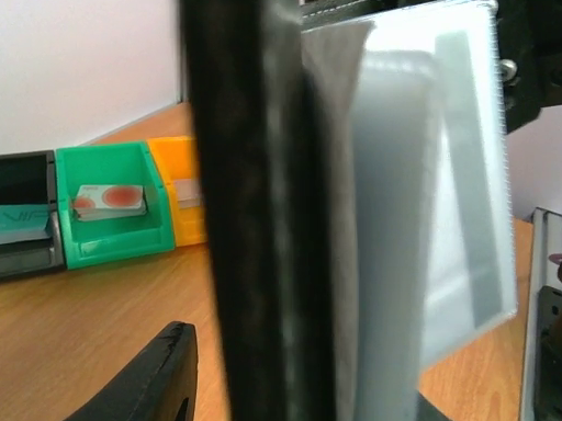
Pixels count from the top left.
Question: Length of the straight line joining the surface at x=0, y=247 and the surface at x=138, y=170?
Answer: 200 mm

Question: For this image, determine the depth of the surface at x=134, y=175.
Answer: 610 mm

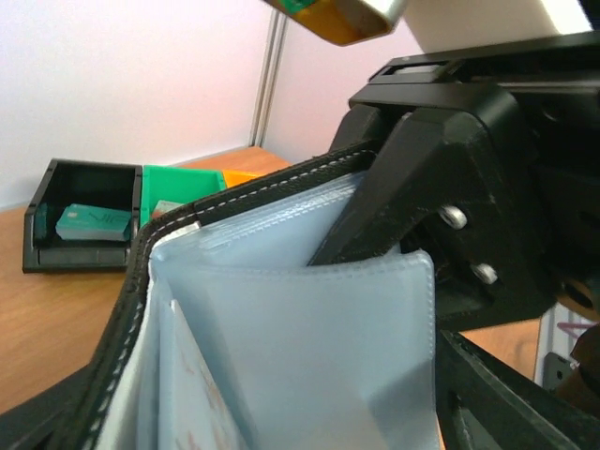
Question: Length of the straight line joining the surface at x=542, y=203 and the surface at x=471, y=115?
Answer: 31 mm

Question: For this image, determine the depth of the surface at x=542, y=203.
Answer: 89 mm

